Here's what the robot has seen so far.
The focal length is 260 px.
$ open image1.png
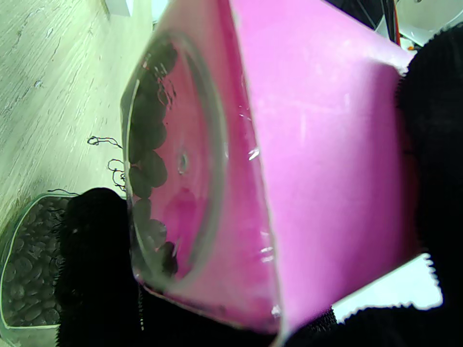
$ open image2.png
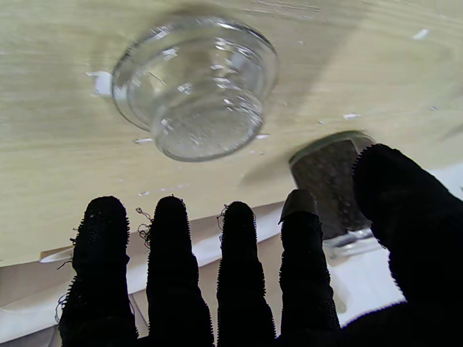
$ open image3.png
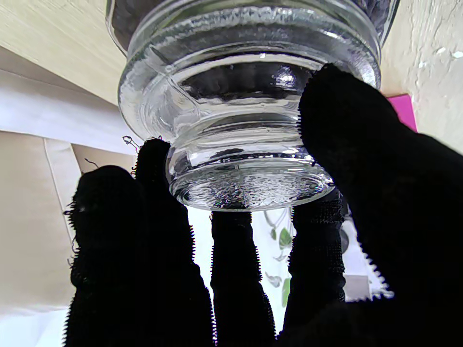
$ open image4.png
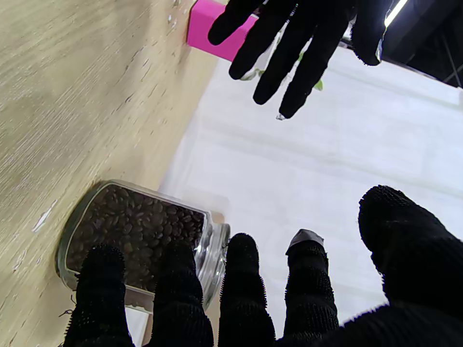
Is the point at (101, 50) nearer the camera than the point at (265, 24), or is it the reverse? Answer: Closer: the point at (101, 50)
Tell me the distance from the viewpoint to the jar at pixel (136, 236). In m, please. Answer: About 0.249 m.
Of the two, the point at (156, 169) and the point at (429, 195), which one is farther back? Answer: The point at (429, 195) is the farther one.
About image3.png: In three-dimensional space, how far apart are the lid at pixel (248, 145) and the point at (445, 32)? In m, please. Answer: I'd say 0.290 m.
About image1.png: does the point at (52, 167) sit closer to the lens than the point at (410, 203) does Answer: No.
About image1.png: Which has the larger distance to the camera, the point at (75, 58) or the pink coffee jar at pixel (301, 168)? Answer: The point at (75, 58) is further.
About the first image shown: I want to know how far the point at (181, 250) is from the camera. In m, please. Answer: It's 0.068 m away.
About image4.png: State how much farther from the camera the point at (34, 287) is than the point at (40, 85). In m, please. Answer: Just about 0.069 m.
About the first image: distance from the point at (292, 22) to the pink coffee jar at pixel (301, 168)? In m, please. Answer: Roughly 0.037 m in a straight line.
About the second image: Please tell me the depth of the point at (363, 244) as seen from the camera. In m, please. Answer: That's 0.312 m.
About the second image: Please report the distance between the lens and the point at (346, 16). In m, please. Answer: The camera is 0.156 m from the point at (346, 16).
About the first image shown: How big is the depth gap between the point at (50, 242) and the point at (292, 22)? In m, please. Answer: Depth difference is 0.109 m.
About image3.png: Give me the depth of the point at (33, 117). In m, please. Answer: Its depth is about 0.347 m.
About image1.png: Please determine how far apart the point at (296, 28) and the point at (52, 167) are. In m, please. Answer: Close to 0.250 m.
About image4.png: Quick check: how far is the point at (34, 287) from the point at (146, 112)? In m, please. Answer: I get 0.221 m.
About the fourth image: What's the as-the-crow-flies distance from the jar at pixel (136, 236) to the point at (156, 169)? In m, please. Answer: Close to 0.294 m.
